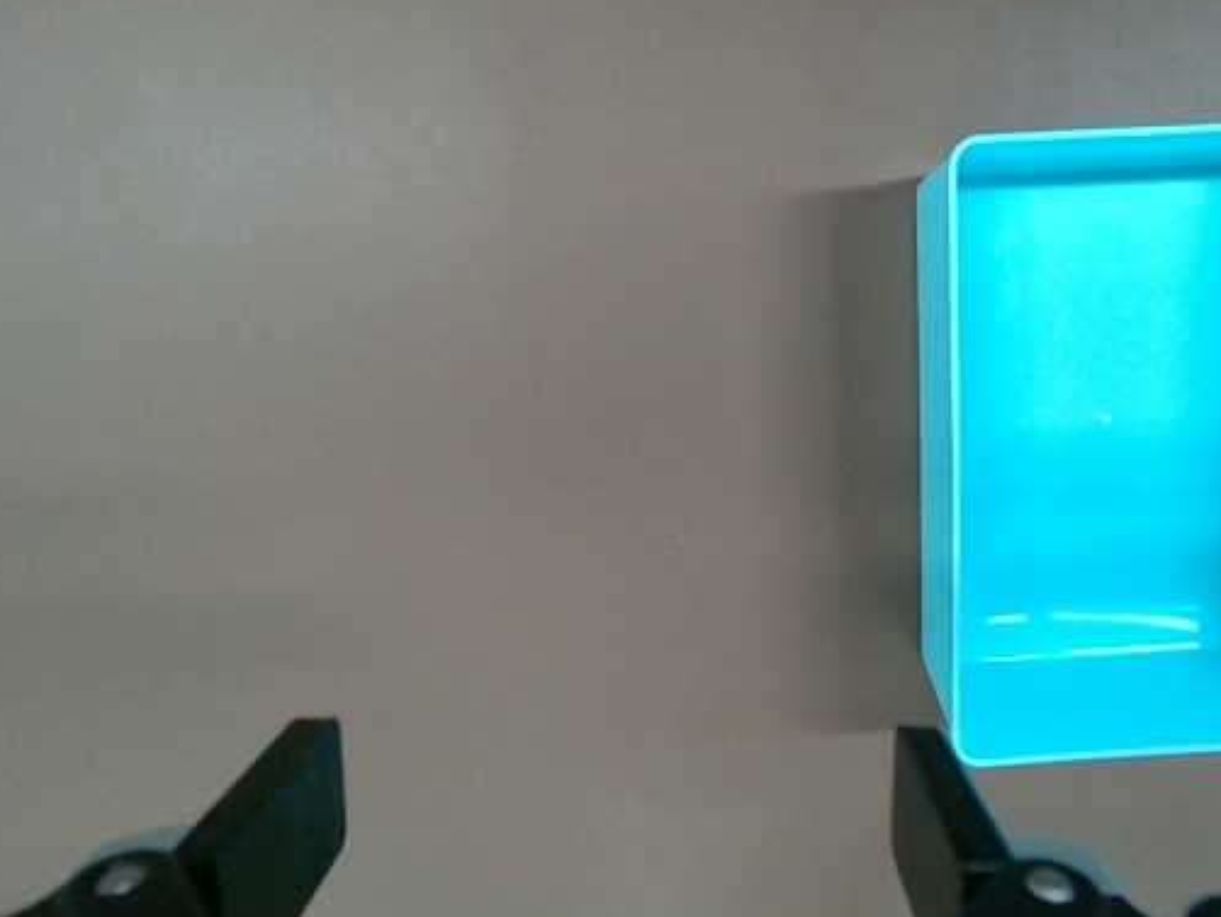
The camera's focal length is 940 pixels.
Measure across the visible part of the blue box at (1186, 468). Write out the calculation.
Actual size: about 31.9 cm
Endpoints: (1182, 127), (1190, 750)
Size in the image = sqrt((1190 - 1182)^2 + (750 - 127)^2) = 623 px
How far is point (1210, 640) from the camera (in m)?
0.582
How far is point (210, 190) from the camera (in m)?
0.537
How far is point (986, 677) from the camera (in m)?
0.567
